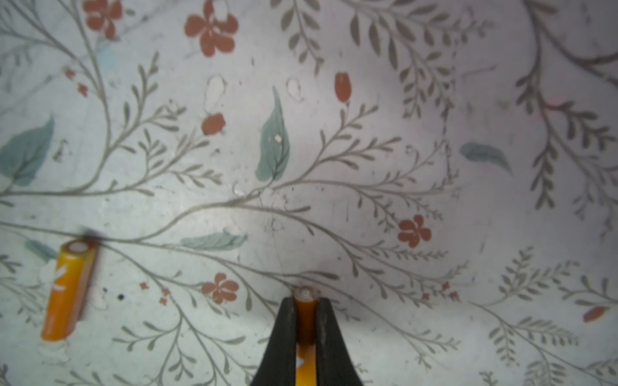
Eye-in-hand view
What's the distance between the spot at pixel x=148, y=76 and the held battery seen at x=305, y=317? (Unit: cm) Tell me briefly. The spot at pixel x=148, y=76 and the held battery seen at x=305, y=317 are 10.6 centimeters apart.
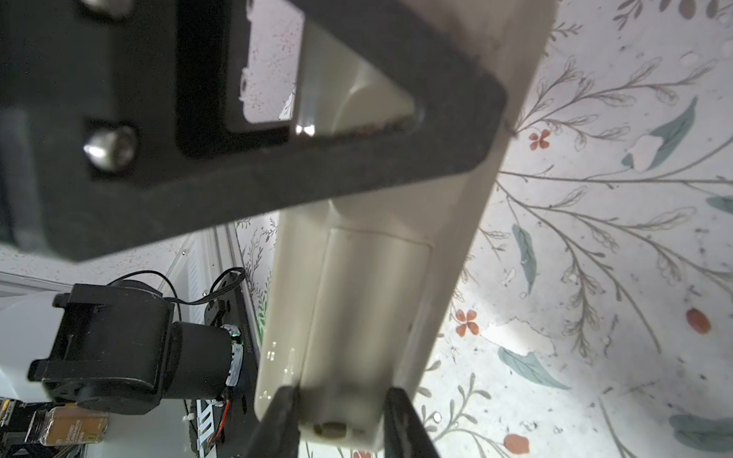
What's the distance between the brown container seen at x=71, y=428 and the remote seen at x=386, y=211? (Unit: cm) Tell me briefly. The brown container seen at x=71, y=428 and the remote seen at x=386, y=211 are 75.7 centimeters apart.
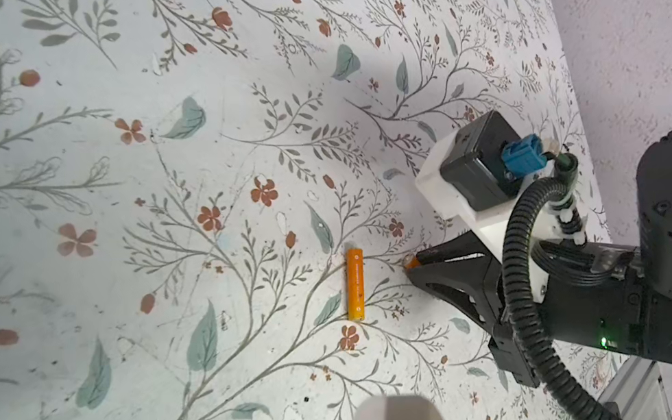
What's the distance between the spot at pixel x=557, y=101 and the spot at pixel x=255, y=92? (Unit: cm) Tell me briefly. The spot at pixel x=557, y=101 and the spot at pixel x=255, y=92 are 45.3 centimeters apart.
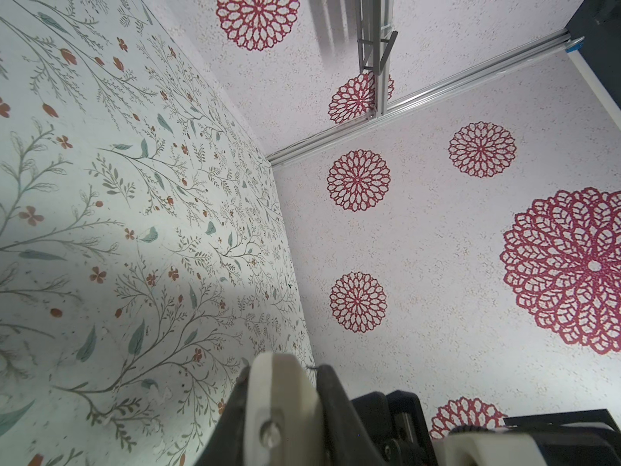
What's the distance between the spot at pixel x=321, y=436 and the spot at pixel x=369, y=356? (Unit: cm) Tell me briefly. The spot at pixel x=321, y=436 and the spot at pixel x=369, y=356 are 79.4 centimeters apart.
